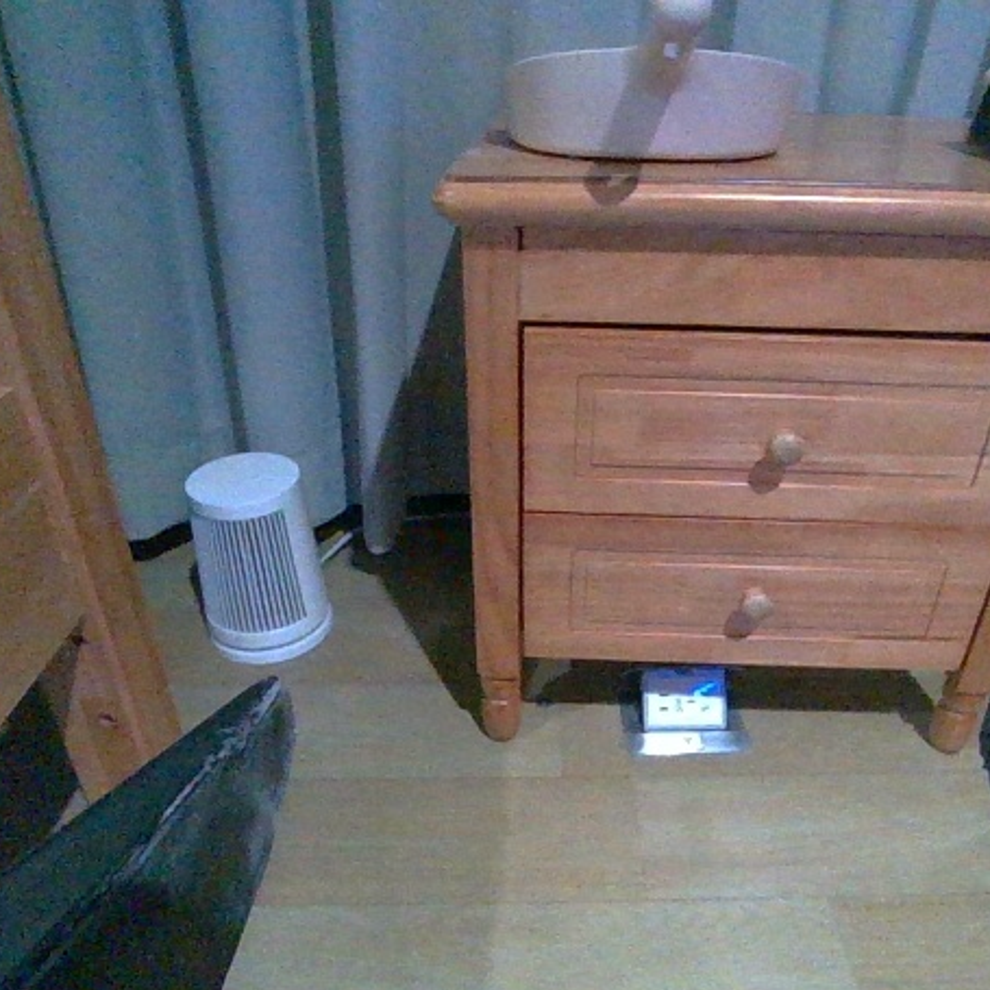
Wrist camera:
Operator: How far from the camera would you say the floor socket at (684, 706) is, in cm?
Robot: 79.3 cm
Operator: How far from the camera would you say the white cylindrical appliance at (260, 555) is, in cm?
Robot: 85.5 cm
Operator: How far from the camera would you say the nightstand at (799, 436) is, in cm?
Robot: 61.9 cm
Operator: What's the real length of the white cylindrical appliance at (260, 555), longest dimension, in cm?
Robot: 21.9 cm
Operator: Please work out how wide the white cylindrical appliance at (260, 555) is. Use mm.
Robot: 120 mm
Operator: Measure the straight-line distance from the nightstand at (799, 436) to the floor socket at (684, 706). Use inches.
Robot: 11.5 in
